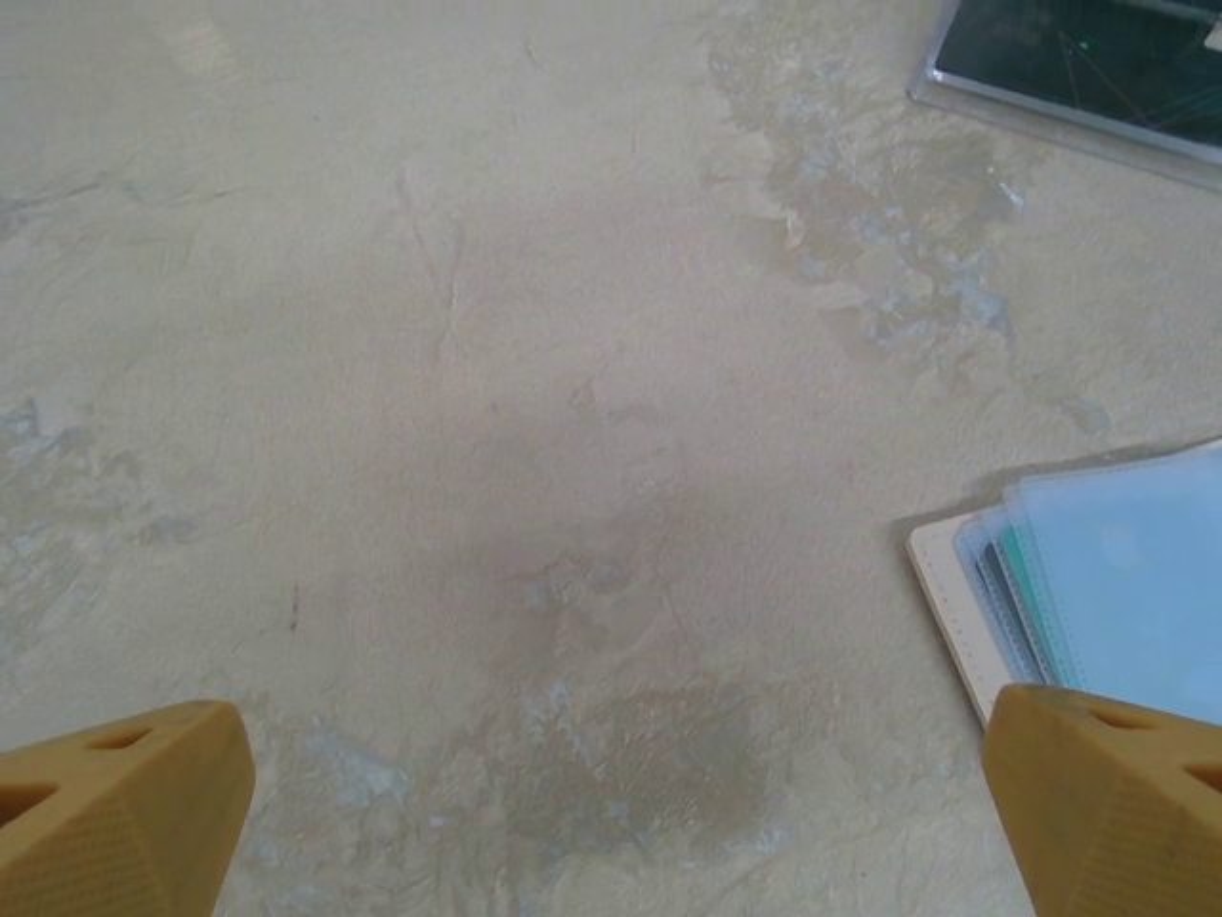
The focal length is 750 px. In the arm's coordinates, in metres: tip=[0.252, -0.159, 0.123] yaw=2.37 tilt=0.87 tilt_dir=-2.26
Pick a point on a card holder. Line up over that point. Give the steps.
Card holder: pixel (1117, 593)
Going straight down, the gripper lands at: (650, 752)
Offset right in the picture: about 0.121 m
Offset up in the picture: about 0.039 m
Picture right, in the arm's axes = (cos(yaw), sin(yaw)) = (cos(2.37), sin(2.37)) = (-0.717, 0.697)
Picture up, in the arm's axes = (-sin(yaw), cos(yaw)) = (-0.697, -0.717)
Move = offset right * picture right + offset up * picture up = 0.121 * (-0.717, 0.697) + 0.039 * (-0.697, -0.717) = (-0.114, 0.056) m
Target = tip + move = (0.252, -0.159) + (-0.114, 0.056) = (0.138, -0.103) m
Distance to move = sqrt((-0.114)^2 + 0.056^2) = 0.127 m
Lined up already (within 0.02 m)? 0.127 >= 0.02, so no
